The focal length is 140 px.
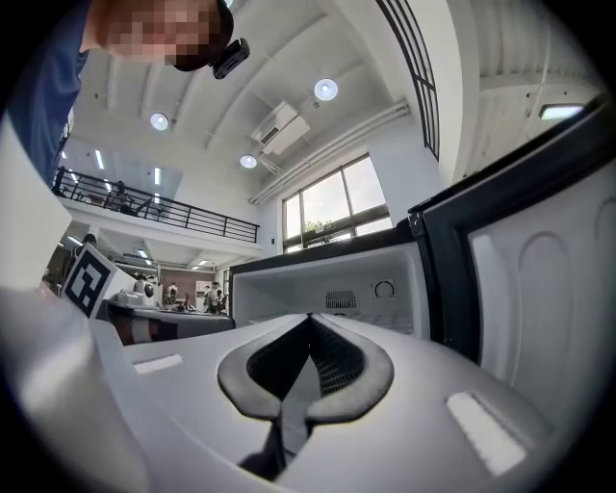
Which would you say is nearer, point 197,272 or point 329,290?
point 329,290

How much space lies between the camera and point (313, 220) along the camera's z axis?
14.539ft

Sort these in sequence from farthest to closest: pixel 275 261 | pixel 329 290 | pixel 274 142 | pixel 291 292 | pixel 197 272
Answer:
pixel 197 272
pixel 274 142
pixel 291 292
pixel 329 290
pixel 275 261

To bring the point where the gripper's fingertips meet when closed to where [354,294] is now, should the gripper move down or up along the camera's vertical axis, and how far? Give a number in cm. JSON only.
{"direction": "down", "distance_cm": 8.3}

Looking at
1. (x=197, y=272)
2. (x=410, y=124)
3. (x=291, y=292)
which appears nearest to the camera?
(x=291, y=292)

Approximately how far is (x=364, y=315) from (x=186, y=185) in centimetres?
555.8

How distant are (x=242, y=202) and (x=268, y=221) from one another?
1.286 metres

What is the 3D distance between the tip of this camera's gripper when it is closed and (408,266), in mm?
130

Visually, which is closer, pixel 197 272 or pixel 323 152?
pixel 323 152

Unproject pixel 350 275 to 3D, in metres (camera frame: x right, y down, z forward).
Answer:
(0.108, 0.088, 0.376)

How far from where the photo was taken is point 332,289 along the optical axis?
40.1 cm

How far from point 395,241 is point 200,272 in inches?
306.83

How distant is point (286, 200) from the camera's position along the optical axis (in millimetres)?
5437

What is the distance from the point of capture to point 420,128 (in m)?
2.262

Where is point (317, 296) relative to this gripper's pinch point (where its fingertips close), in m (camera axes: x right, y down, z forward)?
(0.027, 0.107, 0.316)

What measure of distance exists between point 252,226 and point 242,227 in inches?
19.01

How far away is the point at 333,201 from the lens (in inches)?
158.85

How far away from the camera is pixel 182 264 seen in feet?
17.244

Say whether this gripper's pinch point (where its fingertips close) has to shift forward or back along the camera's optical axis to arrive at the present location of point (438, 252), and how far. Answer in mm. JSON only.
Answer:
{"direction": "back", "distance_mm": 21}

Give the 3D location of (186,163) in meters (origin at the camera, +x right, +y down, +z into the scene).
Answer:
(-4.045, -2.600, 3.507)

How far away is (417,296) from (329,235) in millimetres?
3845

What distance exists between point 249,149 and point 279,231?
2.986 metres

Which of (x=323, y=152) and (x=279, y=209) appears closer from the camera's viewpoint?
(x=323, y=152)

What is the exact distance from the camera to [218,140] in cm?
356.6

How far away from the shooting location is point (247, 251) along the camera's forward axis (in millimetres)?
5117

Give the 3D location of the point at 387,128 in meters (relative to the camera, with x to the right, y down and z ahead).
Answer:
(1.919, -2.861, 2.817)

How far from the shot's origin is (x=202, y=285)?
5587 millimetres
